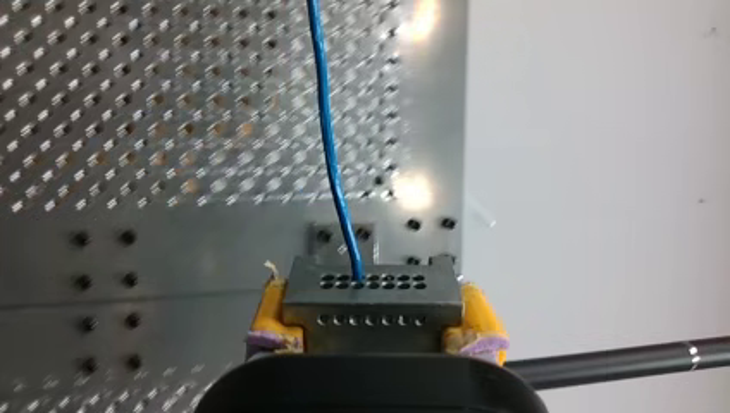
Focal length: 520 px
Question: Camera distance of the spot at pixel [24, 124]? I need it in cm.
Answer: The distance from the camera to the spot at pixel [24, 124] is 34.8 cm.

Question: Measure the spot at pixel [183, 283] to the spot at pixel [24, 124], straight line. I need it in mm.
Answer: The segment joining the spot at pixel [183, 283] and the spot at pixel [24, 124] has a length of 148 mm.

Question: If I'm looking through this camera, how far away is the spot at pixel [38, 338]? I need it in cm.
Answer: In camera coordinates, the spot at pixel [38, 338] has a depth of 36.4 cm.

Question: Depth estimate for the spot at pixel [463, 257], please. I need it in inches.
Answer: From the viewpoint of this photo, the spot at pixel [463, 257] is 17.6 in away.

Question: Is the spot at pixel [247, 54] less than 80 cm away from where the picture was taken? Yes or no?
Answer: Yes

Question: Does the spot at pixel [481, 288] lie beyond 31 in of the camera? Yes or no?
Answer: No

